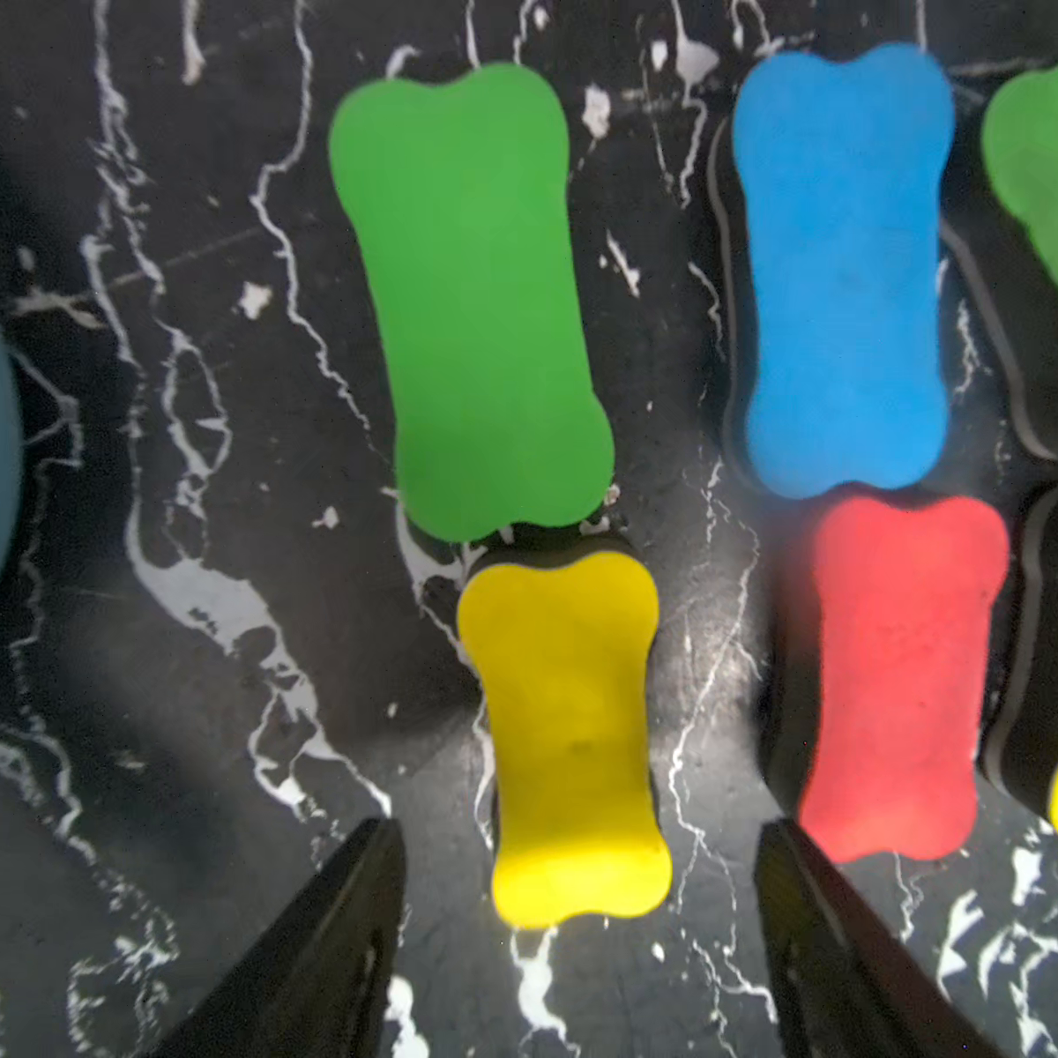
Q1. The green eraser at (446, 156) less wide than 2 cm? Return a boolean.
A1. false

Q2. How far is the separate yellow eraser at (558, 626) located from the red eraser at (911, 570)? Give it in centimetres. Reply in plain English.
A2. Straight-line distance, the separate yellow eraser at (558, 626) to the red eraser at (911, 570): 6.8 cm.

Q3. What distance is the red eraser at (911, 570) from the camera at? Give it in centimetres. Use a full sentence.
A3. Relative to the camera, the red eraser at (911, 570) sits at a depth of 11.3 cm.

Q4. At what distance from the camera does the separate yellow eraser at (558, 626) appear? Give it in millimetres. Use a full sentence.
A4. The camera is separated from the separate yellow eraser at (558, 626) by 111 mm.

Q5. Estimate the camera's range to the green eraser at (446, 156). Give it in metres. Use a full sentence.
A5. The range from the camera to the green eraser at (446, 156) is 0.097 m.

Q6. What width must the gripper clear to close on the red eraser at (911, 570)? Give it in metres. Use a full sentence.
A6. Measured across, the red eraser at (911, 570) comes to 0.034 m.

